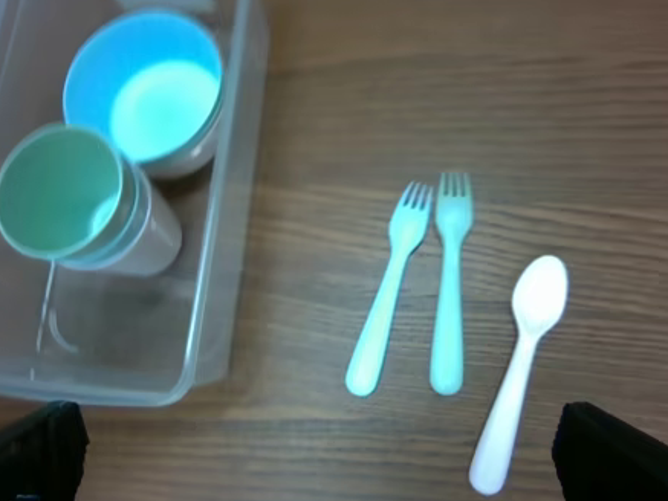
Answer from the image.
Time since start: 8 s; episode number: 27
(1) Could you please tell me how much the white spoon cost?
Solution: I'm sorry, but the spoon's price can't be told from the photo.
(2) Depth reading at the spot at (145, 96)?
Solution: 15.6 inches
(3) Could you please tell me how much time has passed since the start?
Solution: 8 seconds have passed since the start.
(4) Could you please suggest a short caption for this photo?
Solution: Plastic cutlery beside a bin of cups
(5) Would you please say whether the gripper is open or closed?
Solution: It is open.
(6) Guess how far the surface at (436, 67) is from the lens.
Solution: 15.5 inches
